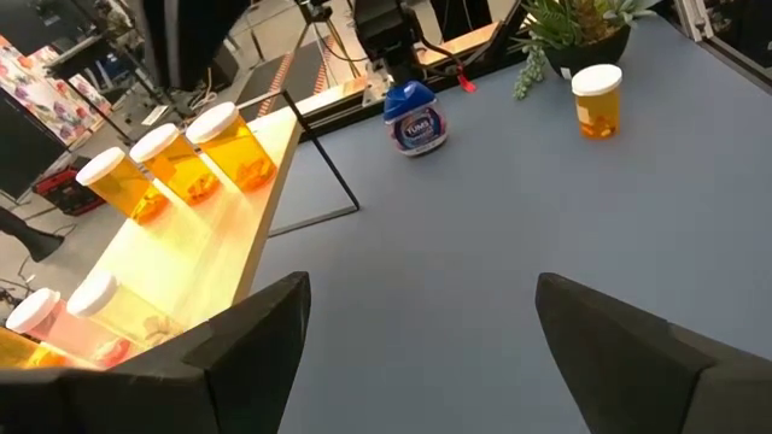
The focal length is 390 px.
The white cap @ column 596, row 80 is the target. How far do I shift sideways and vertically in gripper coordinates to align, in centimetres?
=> 19.7 right, then 5.5 up
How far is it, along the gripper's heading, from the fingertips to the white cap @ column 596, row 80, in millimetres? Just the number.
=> 320
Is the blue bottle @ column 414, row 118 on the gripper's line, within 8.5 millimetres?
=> nope
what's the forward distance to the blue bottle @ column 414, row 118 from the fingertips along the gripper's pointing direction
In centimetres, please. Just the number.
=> 41.1
